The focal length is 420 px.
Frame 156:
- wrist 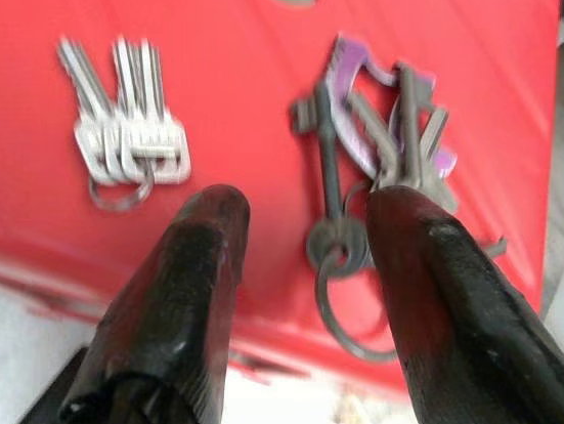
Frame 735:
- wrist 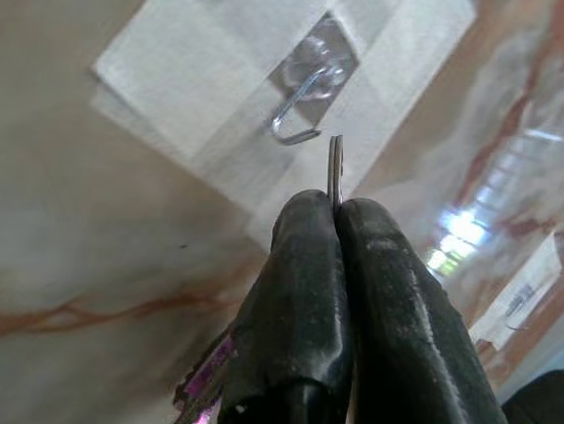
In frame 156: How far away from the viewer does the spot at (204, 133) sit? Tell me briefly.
Close to 13.2 cm.
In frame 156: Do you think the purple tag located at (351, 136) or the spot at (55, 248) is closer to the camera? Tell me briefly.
The closer one is the spot at (55, 248).
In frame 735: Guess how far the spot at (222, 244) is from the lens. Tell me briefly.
12.0 cm.
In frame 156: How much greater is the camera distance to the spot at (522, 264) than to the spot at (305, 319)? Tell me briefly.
The spot at (522, 264) sits 3.2 cm further back.
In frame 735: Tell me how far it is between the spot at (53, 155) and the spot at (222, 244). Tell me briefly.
Around 5.0 cm, point to point.
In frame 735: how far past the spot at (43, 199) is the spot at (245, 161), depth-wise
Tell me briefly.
2.3 cm.
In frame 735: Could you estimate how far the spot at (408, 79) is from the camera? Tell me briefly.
Somewhere near 12.7 cm.
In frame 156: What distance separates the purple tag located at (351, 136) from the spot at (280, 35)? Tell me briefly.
About 4.9 cm apart.
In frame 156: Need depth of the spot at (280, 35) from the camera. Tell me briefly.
It's 15.1 cm away.
